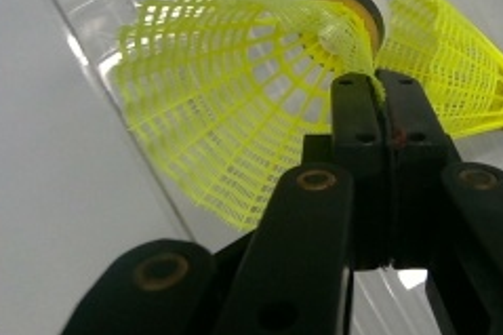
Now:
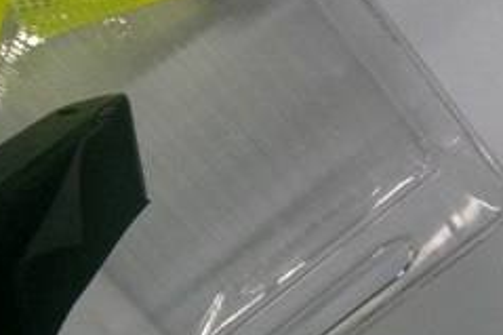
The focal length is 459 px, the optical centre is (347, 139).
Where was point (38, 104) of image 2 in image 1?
hidden
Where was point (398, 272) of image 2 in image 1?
out of view
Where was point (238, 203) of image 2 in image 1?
hidden
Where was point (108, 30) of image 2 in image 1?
hidden
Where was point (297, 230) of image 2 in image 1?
out of view
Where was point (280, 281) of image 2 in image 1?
out of view
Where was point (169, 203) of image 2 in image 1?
[413, 312]
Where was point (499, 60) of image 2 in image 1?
out of view
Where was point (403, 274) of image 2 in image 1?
out of view
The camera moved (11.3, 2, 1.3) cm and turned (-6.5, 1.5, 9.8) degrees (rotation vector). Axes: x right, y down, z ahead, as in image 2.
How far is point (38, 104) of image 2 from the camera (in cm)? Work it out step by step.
In image 1: hidden, so can't triangulate
Depth ≈ 19.1 cm
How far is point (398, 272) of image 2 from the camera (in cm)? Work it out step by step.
In image 1: out of view, so can't triangulate
Depth ≈ 21.5 cm
